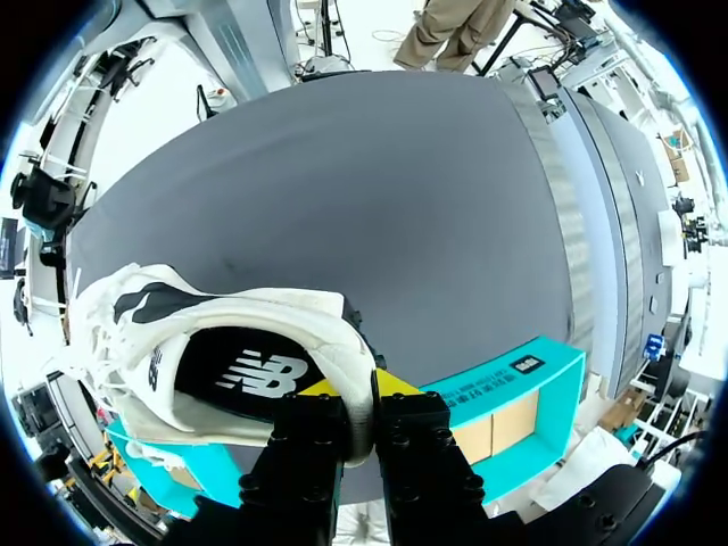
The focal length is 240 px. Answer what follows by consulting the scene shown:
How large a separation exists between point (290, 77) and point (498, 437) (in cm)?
132.2

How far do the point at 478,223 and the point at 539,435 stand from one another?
0.57 metres

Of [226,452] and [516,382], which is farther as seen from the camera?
[226,452]

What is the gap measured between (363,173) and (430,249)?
0.18 meters

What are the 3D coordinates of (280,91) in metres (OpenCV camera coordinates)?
(-0.175, -0.399, 0.375)

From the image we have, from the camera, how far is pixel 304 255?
39.0cm

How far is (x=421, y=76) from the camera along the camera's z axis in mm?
388

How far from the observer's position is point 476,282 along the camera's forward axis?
15.95 inches

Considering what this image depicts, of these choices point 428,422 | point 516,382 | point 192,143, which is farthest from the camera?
point 192,143

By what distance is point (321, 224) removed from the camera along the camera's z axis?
0.39 m

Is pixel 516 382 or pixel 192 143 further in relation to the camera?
pixel 192 143

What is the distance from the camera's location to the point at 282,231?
1.270 feet

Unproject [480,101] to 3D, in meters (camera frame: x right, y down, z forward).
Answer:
(0.276, -0.413, 0.396)

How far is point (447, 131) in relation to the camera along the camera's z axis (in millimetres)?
395

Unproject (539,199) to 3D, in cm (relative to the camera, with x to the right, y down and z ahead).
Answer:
(39.7, -17.7, 40.9)

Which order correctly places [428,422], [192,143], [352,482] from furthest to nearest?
[352,482] → [192,143] → [428,422]

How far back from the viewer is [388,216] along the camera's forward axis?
1.294ft

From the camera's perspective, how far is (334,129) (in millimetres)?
384

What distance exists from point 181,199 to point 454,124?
585 mm

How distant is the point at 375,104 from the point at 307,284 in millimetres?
377

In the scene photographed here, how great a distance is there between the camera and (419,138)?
0.39m

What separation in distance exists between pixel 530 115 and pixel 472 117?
0.729ft
